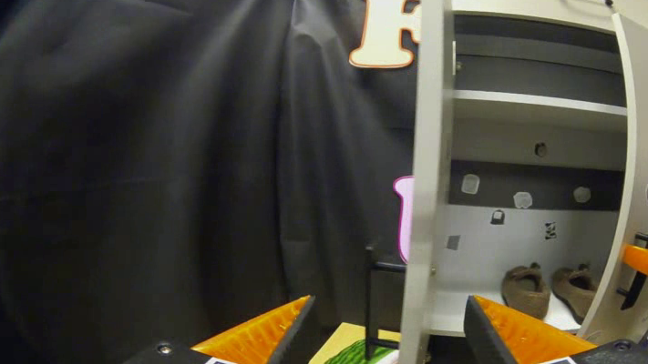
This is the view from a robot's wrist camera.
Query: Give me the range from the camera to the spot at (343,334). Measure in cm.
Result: 81.5
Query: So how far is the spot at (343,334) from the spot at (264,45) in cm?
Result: 95.9
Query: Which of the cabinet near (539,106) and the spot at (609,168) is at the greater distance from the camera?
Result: spot at (609,168)
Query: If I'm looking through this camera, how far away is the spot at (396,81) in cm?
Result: 66.7
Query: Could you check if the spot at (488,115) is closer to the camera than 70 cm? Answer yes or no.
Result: yes
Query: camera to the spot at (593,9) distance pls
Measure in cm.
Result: 22.0
